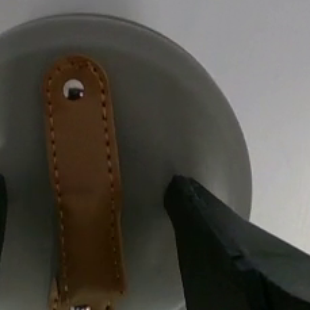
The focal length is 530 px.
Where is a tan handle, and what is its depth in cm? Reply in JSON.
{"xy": [77, 111], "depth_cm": 14.4}
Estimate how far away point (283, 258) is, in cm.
8.9
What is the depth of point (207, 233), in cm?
10.8
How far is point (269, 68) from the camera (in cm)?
31.9
